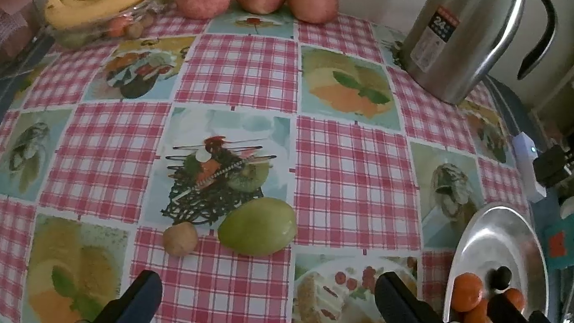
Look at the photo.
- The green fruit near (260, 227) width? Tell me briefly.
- 5.0 centimeters or so.
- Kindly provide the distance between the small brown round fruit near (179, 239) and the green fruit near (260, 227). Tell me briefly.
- Somewhere around 5.6 centimeters.
